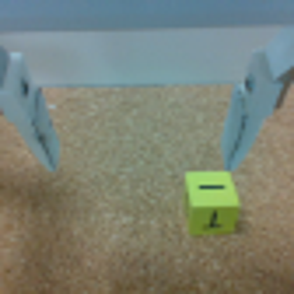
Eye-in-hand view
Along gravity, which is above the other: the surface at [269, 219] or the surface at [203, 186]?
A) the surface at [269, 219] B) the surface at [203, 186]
B
